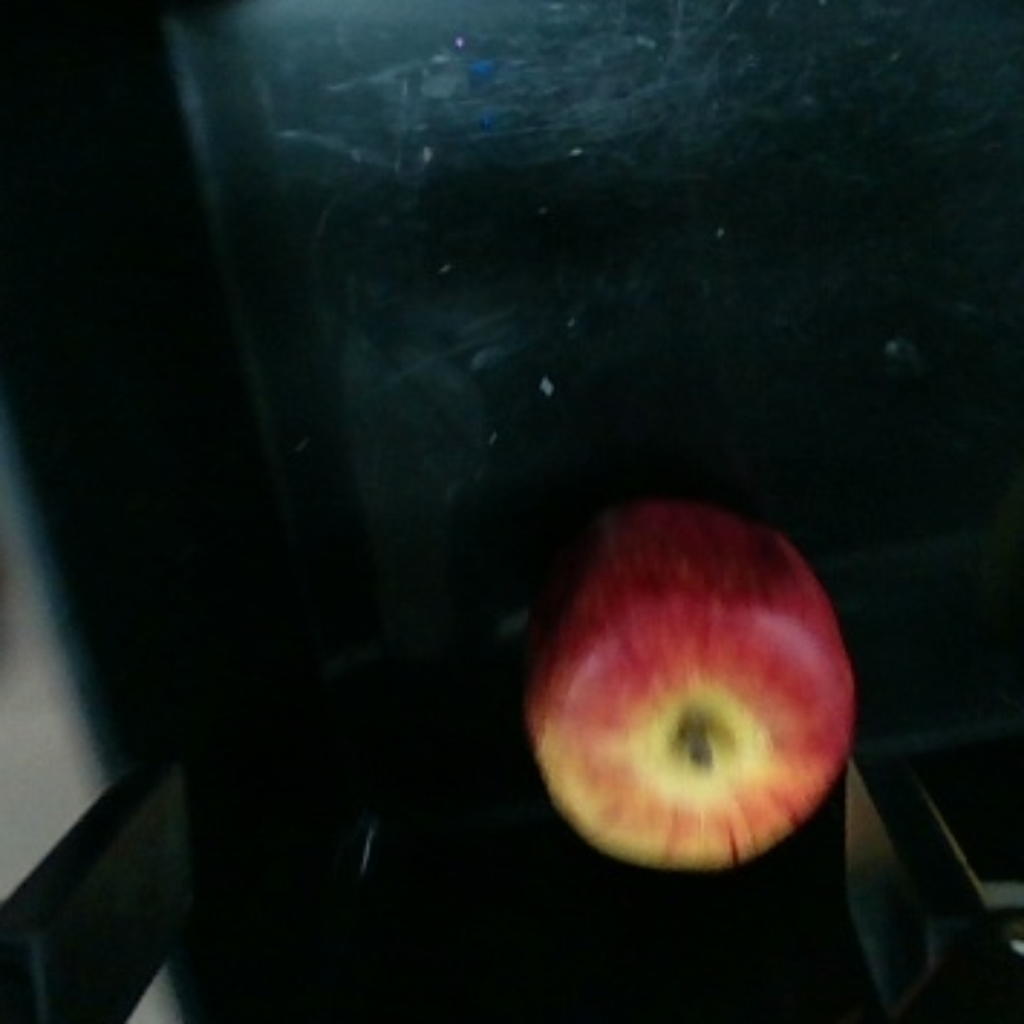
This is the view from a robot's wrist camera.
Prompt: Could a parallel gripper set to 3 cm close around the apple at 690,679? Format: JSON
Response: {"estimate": false}

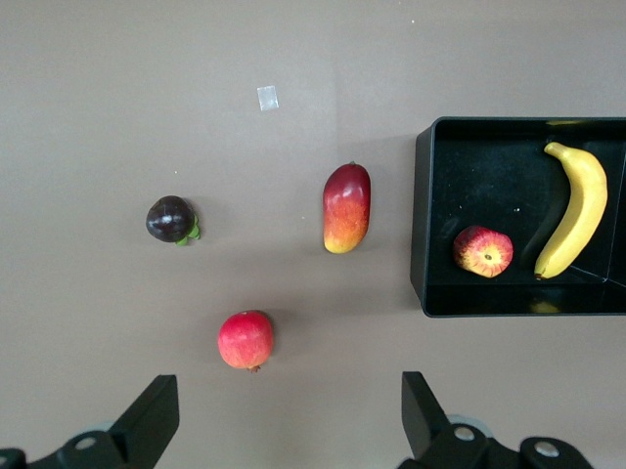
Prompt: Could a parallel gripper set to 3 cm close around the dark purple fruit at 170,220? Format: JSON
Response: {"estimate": false}

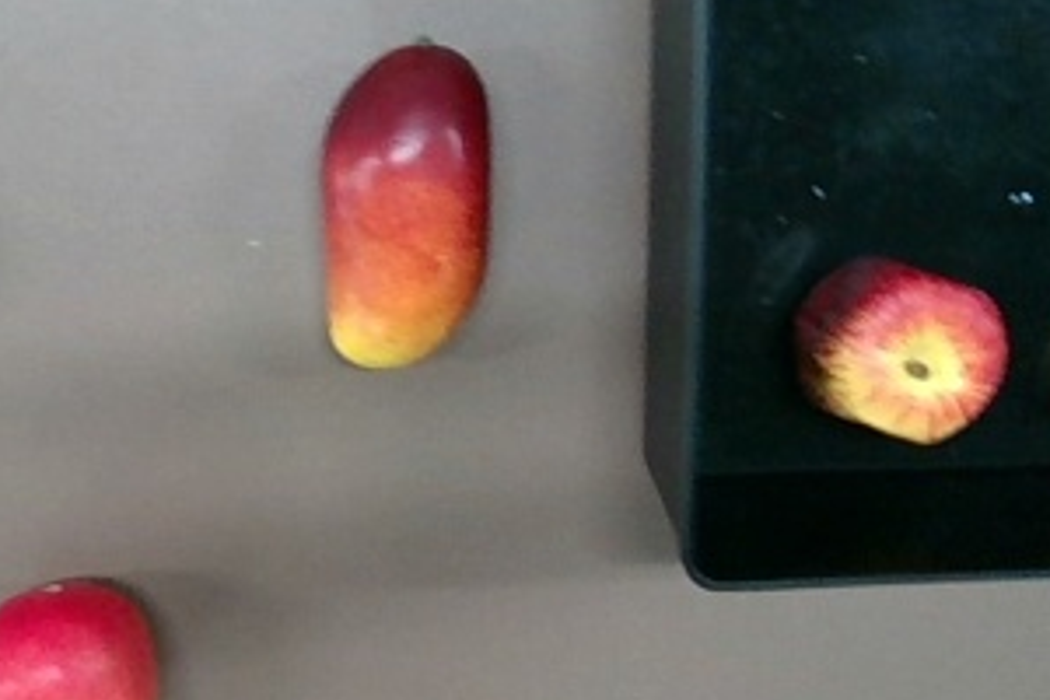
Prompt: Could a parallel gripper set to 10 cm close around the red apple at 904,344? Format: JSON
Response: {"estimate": true}

